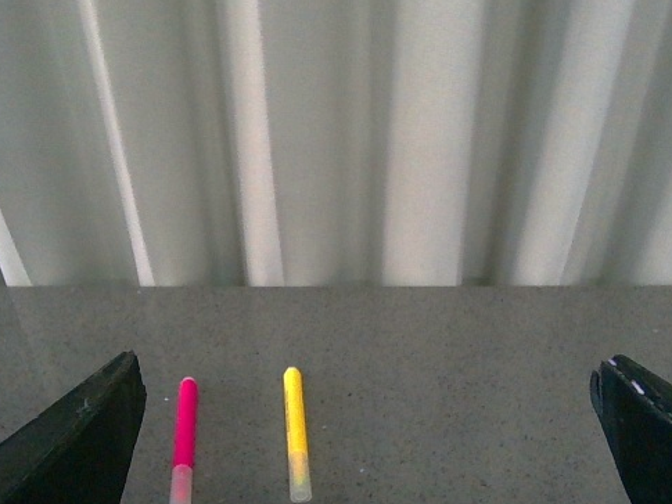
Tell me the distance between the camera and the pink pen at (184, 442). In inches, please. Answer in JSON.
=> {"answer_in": 16.9}
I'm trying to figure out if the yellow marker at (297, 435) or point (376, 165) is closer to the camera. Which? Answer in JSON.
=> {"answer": "yellow marker at (297, 435)"}
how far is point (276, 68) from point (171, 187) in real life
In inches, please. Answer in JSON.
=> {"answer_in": 7.3}
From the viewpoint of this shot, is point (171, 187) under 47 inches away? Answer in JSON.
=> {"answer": true}
